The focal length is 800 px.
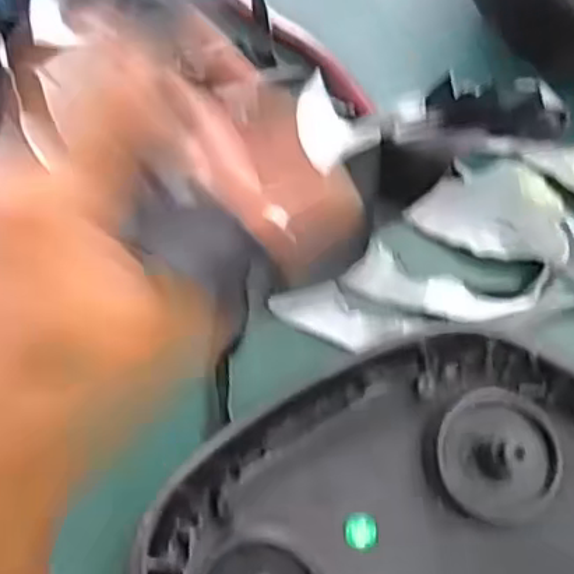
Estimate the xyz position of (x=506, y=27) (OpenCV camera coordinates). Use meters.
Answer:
(0.096, -0.115, 0.358)

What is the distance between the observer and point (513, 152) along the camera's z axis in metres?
0.358

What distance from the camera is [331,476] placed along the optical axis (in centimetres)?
28.3

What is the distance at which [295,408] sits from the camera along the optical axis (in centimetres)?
29.0

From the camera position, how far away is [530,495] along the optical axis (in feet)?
0.888

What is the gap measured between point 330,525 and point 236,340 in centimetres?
8.6

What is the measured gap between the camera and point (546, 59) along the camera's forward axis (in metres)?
0.357

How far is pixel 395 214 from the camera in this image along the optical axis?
13.62 inches

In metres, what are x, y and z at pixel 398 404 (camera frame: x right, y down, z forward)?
(0.038, 0.040, 0.287)

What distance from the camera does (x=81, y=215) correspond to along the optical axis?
7.18 inches

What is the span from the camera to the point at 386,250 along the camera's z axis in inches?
13.45

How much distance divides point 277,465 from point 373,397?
4.2 centimetres

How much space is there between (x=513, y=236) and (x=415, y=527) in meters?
0.133

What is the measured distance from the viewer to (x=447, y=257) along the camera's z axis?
13.37 inches

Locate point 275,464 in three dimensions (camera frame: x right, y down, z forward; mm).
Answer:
(-5, 61, 284)
